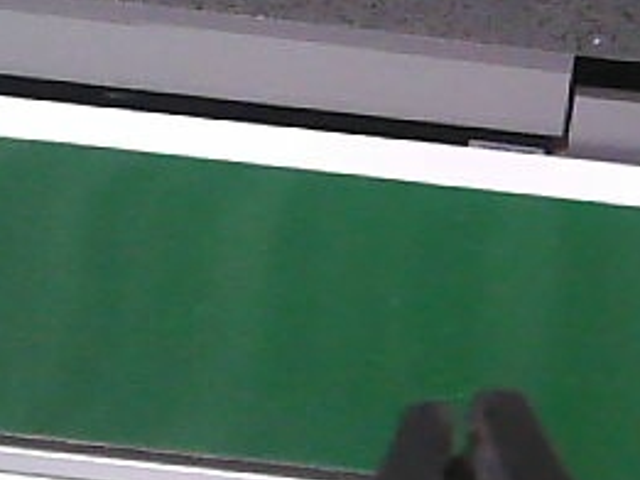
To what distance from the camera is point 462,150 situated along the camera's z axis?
60.3 cm

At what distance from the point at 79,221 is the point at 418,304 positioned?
111 millimetres

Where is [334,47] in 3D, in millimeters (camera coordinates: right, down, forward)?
(7, -95, 595)

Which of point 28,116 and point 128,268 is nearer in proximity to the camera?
point 128,268

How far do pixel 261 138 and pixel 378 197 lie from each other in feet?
0.685

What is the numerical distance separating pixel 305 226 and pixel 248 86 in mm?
242

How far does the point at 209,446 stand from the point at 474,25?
326 millimetres

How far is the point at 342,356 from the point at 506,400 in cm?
21.8

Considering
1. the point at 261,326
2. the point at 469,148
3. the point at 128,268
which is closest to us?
the point at 261,326

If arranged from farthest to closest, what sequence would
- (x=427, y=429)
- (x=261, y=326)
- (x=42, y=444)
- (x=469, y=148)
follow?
(x=469, y=148) → (x=261, y=326) → (x=42, y=444) → (x=427, y=429)

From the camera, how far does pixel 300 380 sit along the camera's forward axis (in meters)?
0.318

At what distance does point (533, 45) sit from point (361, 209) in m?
0.208

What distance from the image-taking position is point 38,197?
39.7cm

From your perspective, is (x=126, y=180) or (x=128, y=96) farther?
(x=128, y=96)

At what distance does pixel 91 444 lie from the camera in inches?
11.61

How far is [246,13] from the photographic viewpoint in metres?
0.584

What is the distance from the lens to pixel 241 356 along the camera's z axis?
32.6 centimetres

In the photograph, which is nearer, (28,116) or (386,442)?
(386,442)

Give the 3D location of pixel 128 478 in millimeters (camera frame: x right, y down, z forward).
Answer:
(-44, 56, 295)

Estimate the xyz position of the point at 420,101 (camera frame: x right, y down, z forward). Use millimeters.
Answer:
(50, -70, 605)

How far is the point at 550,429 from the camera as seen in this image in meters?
0.303

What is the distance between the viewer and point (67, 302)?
0.346m

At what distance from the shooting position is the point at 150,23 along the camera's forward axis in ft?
1.983
